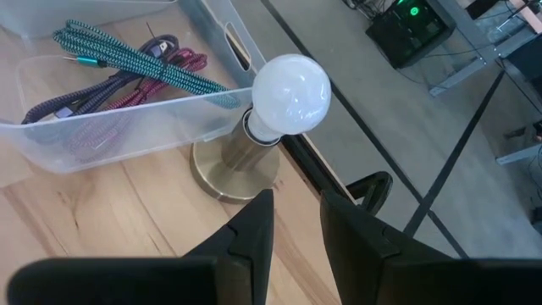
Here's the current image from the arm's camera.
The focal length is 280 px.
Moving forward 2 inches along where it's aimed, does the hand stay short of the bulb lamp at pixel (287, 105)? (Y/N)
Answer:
Y
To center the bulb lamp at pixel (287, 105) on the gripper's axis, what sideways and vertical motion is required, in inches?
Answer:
left by 0.0 inches and up by 0.8 inches
